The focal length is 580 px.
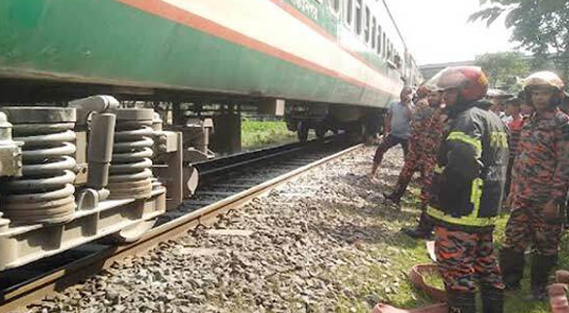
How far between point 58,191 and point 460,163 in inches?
88.4

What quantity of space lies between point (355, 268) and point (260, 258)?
2.57 ft

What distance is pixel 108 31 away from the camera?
3.24 metres

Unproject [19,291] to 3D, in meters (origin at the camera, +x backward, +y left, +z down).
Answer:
(-3.61, 1.62, 0.83)

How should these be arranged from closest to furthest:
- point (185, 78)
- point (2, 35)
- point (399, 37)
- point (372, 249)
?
point (2, 35)
point (185, 78)
point (372, 249)
point (399, 37)

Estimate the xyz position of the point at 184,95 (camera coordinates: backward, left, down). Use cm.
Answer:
(-591, 101, -61)

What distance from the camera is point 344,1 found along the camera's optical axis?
9495 mm

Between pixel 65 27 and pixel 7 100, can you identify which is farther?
pixel 7 100

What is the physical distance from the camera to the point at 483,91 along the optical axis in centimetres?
370

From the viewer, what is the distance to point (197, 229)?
568cm

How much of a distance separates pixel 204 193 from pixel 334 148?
893 centimetres

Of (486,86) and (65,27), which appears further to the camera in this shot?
(486,86)

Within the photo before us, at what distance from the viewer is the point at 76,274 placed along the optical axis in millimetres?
4053

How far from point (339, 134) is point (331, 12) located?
39.8 feet

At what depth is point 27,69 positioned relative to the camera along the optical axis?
286 cm

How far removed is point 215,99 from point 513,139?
3861 mm

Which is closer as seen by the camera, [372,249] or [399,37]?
[372,249]

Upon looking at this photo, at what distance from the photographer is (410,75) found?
1076 inches

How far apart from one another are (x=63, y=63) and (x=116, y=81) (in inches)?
18.8

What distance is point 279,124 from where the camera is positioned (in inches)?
974

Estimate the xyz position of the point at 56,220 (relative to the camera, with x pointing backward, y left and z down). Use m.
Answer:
(-2.95, 1.14, 0.32)

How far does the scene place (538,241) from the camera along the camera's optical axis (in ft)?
15.1

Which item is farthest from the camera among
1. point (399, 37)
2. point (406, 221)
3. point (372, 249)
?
point (399, 37)
